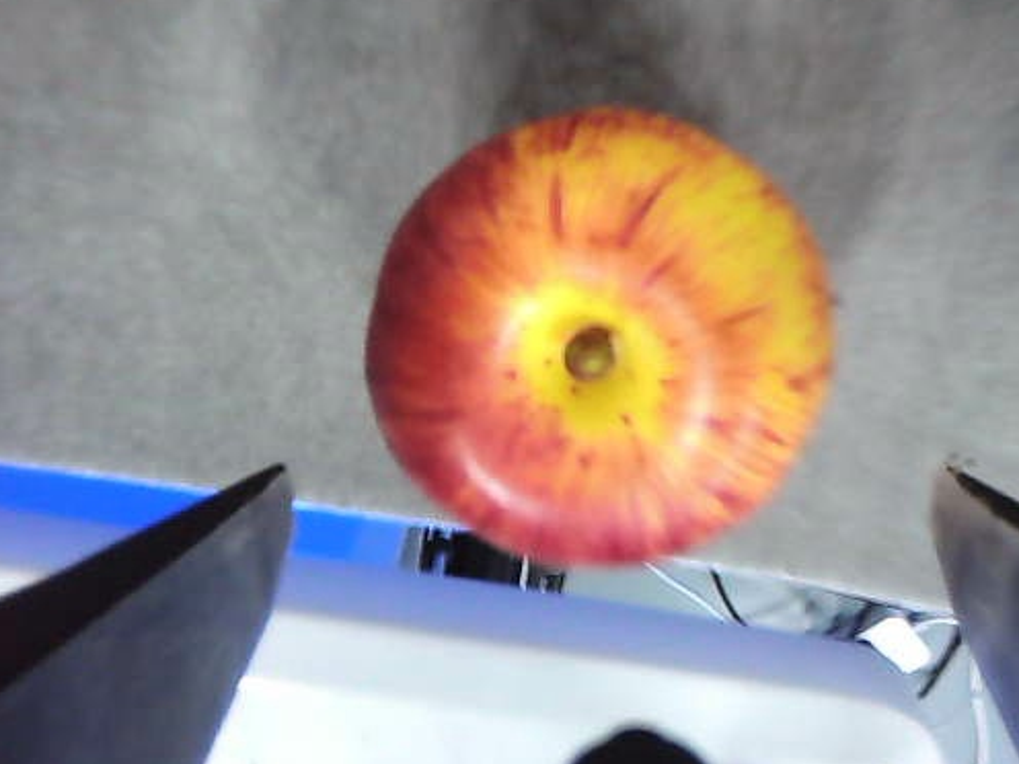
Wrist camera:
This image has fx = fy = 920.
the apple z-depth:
5.1 inches
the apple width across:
2.7 inches
